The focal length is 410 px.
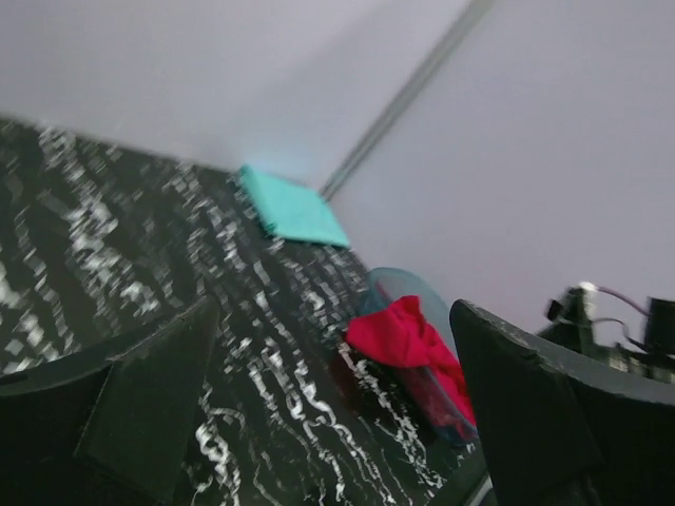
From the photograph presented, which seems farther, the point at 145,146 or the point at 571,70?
the point at 571,70

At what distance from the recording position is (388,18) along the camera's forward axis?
794 millimetres

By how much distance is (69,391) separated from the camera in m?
0.069

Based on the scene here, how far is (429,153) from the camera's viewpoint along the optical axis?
0.948 metres

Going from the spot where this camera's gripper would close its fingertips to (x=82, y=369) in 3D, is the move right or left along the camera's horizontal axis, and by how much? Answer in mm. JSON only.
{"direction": "left", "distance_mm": 48}

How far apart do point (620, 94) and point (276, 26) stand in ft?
2.043

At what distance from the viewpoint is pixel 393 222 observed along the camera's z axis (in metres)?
0.996

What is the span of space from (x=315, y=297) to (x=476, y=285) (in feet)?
1.187

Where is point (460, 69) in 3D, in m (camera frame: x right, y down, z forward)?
(0.271, -0.420, 0.911)

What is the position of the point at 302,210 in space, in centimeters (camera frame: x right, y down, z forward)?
(-8.2, -10.4, 91.8)

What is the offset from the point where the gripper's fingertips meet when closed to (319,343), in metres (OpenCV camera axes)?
(-0.029, 0.115, 0.493)

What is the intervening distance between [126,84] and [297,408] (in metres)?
0.536

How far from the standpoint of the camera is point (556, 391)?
80 millimetres

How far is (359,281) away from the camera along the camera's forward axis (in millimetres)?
889

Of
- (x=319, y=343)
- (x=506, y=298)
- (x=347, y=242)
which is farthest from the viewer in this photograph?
(x=347, y=242)

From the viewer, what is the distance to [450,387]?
657mm

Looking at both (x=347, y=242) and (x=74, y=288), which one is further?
(x=347, y=242)

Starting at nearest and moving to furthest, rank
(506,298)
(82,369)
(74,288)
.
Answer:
(82,369) < (74,288) < (506,298)

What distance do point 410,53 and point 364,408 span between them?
74.7 centimetres

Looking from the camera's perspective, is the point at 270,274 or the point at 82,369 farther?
the point at 270,274

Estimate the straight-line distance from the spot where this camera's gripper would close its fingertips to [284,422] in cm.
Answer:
38.8

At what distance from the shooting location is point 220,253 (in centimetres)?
64.8

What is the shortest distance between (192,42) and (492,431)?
68.7 centimetres

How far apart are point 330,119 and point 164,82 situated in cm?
38.2

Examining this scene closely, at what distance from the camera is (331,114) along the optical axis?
0.914m

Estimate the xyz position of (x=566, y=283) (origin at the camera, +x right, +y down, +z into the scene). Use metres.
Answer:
(0.434, 0.050, 0.777)

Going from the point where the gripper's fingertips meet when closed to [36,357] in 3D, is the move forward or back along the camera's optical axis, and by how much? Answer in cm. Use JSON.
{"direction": "forward", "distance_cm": 21.3}
